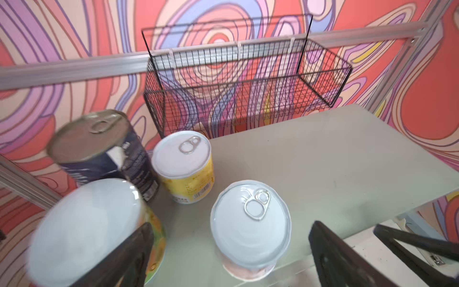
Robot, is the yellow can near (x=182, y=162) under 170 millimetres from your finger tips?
Yes
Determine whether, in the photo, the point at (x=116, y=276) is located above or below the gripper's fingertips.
Below
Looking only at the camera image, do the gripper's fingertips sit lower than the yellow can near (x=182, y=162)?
Yes
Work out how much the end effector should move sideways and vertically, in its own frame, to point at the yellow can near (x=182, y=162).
58 millimetres to the left, then 24 millimetres down
